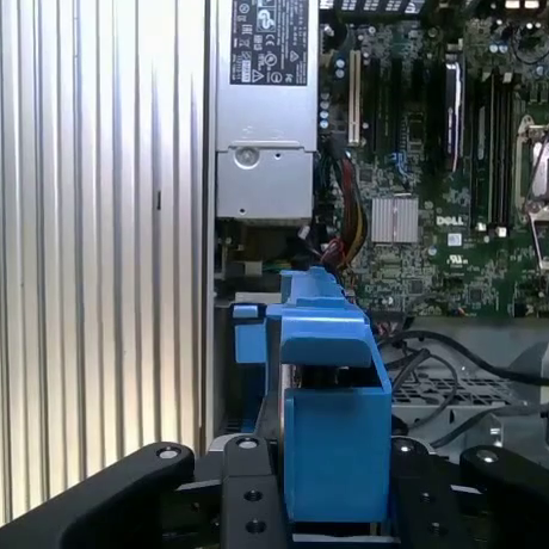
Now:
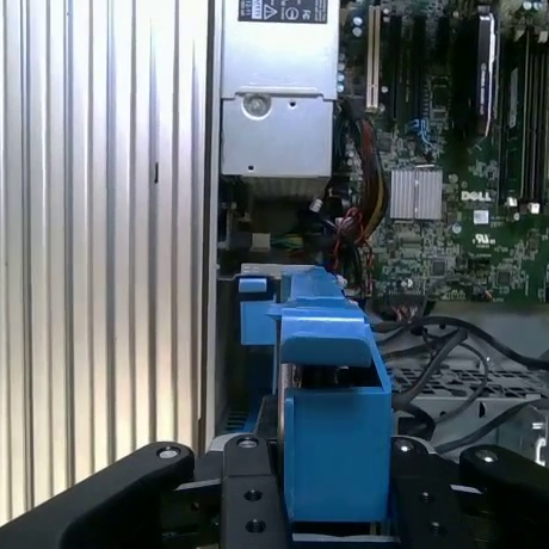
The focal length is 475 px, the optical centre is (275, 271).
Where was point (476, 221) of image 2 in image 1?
[450, 243]
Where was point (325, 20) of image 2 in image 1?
[305, 83]
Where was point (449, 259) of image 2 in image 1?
[426, 278]
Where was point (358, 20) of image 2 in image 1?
[341, 63]
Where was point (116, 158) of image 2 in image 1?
[122, 188]
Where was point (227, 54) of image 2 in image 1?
[220, 111]
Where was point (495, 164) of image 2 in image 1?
[467, 191]
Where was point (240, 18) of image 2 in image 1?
[231, 81]
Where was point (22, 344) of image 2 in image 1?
[37, 358]
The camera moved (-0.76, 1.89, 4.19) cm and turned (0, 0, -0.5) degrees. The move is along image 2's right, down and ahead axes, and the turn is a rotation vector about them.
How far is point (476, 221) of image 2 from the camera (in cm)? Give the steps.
Match in image 1: (450, 243)
Lens distortion: small
With the camera's turn undone = (450, 243) rotated by (0, 0, 0.5) degrees = (450, 245)
Parallax in x = 450 - 476 = -26 px
Pixels from centre = 450 - 275 = 175 px
Depth = (focal length * move right - pixels from centre * move ahead) / parallax = (475 * (-0.76) - 175 * 4.19) / (-26) = (-361 - 733.25) / (-26) = -1094.25 / (-26) = 42.1 cm
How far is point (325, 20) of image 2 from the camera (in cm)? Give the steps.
Match in image 1: (305, 83)
Lens distortion: small
With the camera's turn undone = (305, 83) rotated by (0, 0, 0.5) degrees = (307, 83)
Parallax in y = 83 - 20 = 63 px
Pixels from centre = 83 - 271 = -188 px
Depth = (focal length * move down - pixels from centre * move ahead) / parallax = (475 * 1.89 - (-188) * 4.19) / 63 = (897.75 - (-787.72)) / 63 = 1685.47 / 63 = 26.8 cm
